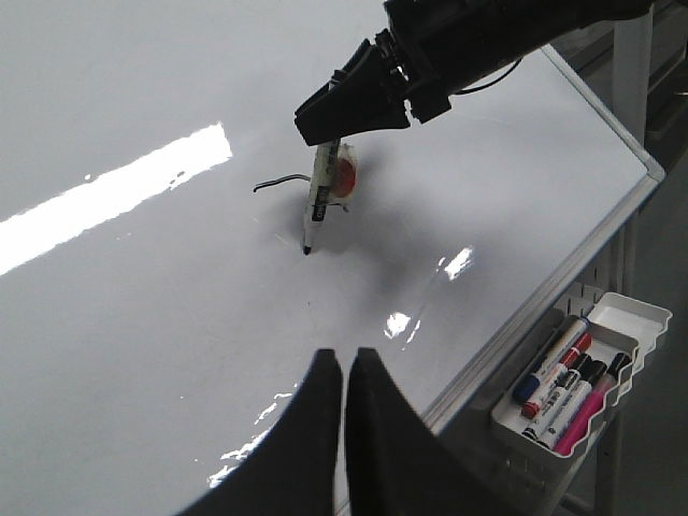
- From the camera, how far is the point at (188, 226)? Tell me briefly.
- 36.1 centimeters from the camera.
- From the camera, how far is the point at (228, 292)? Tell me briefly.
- 35.5 centimeters from the camera.
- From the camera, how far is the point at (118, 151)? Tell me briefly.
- 36.0 centimeters from the camera.
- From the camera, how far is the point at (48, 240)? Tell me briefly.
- 32.1 centimeters from the camera.
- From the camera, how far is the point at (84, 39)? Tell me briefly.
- 37.9 centimeters from the camera.
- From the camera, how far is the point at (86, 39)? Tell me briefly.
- 38.0 centimeters from the camera.
